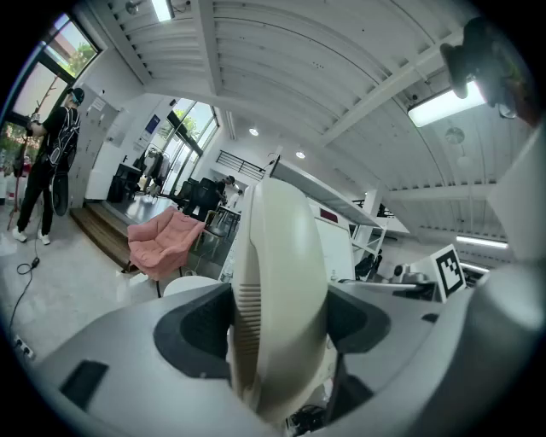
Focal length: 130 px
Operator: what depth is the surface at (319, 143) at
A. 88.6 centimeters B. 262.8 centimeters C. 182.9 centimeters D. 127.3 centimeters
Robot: C. 182.9 centimeters
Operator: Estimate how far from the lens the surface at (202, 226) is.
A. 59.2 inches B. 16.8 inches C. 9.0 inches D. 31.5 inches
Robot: A. 59.2 inches
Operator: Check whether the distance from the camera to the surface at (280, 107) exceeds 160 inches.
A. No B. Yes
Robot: A. No
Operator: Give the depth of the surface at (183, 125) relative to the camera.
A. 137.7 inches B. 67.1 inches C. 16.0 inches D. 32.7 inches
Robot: A. 137.7 inches
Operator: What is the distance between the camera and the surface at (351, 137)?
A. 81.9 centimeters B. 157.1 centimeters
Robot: B. 157.1 centimeters
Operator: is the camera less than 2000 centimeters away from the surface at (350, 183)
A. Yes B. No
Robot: A. Yes
